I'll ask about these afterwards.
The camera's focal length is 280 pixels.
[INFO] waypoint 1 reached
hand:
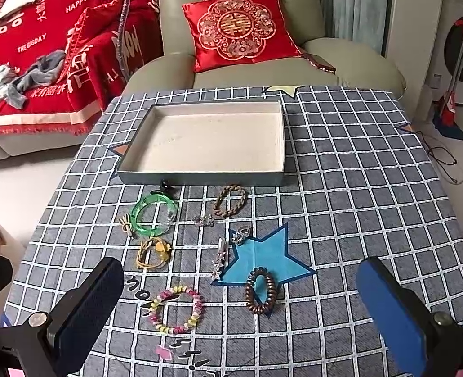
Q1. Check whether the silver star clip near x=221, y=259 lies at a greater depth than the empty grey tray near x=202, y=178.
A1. No

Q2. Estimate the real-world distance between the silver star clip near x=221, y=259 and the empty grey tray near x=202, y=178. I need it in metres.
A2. 0.14 meters

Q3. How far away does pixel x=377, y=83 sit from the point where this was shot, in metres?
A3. 0.75 meters

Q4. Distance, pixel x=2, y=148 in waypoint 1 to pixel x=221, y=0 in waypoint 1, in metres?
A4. 1.54 meters

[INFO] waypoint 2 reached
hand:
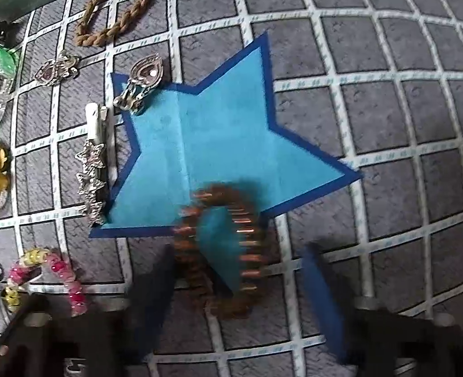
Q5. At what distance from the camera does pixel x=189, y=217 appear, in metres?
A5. 0.11 meters

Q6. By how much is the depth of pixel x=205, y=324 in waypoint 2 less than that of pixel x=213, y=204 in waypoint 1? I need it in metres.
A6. 0.33 meters

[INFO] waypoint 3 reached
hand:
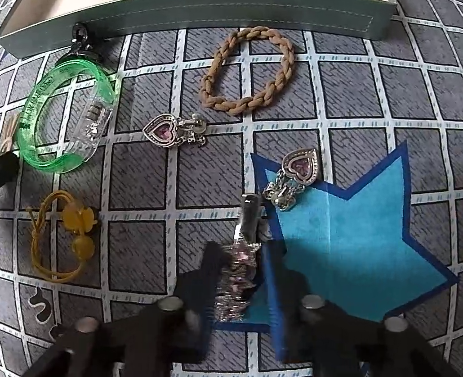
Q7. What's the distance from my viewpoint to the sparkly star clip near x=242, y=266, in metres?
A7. 0.12 meters

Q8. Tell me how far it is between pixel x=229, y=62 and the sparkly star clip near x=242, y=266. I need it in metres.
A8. 0.11 meters

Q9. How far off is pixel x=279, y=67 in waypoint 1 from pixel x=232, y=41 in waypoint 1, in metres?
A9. 0.22 meters

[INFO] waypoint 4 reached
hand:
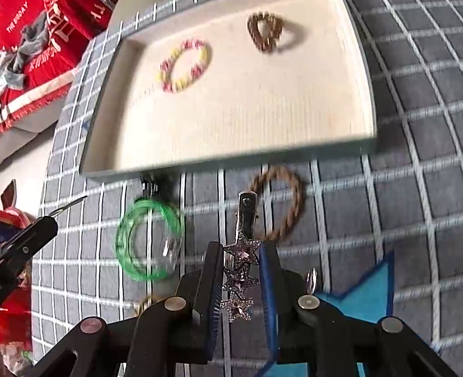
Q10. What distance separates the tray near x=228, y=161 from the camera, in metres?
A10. 0.21 meters

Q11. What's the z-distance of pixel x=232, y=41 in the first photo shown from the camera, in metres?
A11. 0.96 meters

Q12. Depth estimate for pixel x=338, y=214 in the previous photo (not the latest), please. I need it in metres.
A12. 0.13 meters

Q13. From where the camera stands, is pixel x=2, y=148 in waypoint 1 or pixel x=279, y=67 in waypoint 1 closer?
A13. Pixel x=279, y=67 in waypoint 1

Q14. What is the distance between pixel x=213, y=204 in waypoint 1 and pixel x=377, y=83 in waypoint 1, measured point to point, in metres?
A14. 0.69 meters

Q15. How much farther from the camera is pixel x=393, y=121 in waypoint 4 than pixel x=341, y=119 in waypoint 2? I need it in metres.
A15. 0.08 meters

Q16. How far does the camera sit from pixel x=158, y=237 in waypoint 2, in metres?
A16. 0.11 meters

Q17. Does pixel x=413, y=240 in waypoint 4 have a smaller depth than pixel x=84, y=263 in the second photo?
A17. No

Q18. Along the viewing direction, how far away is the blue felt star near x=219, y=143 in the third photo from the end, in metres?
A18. 0.11 meters

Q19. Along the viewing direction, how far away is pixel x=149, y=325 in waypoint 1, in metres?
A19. 0.32 meters

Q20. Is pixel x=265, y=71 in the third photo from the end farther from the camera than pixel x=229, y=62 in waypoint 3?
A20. No

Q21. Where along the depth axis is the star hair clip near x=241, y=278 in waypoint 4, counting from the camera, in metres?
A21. 0.12 meters

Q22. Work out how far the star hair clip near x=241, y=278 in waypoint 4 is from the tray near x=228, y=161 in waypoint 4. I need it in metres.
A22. 0.11 meters

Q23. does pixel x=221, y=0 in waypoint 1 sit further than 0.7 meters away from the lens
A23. Yes

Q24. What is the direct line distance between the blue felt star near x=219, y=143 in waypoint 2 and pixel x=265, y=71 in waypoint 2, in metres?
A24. 0.04 meters

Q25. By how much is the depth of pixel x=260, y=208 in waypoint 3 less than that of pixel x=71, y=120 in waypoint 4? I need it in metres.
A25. 0.26 meters

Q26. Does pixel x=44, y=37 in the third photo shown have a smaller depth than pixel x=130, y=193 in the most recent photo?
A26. Yes

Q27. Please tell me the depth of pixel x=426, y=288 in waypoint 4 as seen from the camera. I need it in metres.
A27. 0.15 meters

